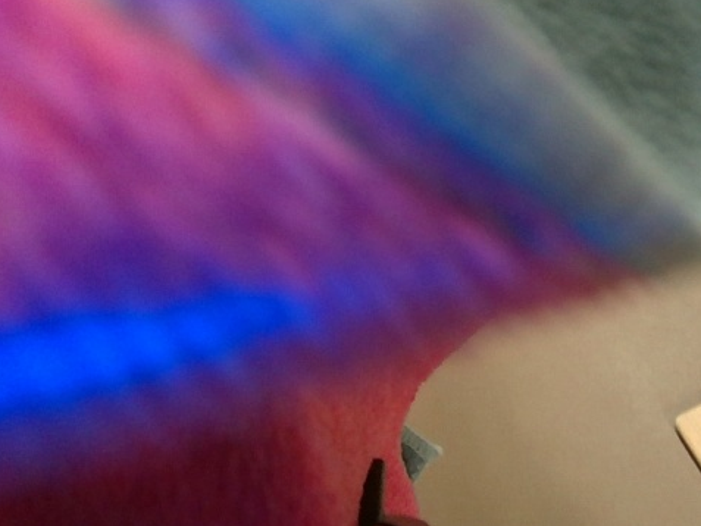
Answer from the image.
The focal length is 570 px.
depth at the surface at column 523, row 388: 509 mm.
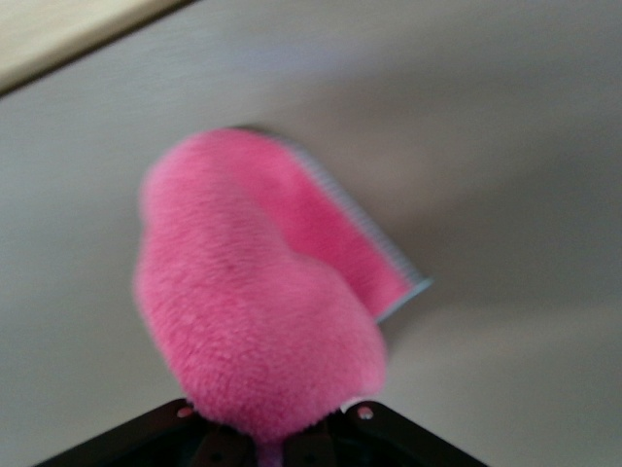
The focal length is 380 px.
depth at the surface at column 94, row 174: 177 mm.
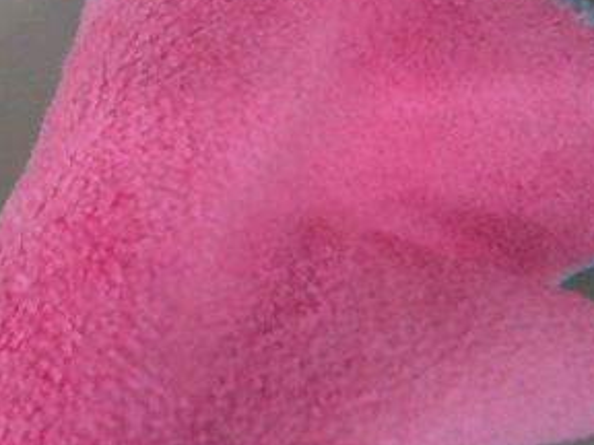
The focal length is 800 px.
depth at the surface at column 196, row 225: 122 mm.
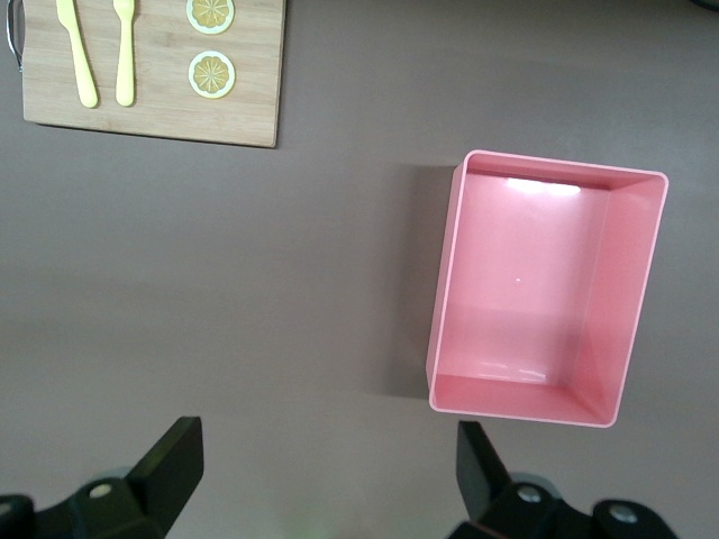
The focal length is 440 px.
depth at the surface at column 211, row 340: 628 mm.
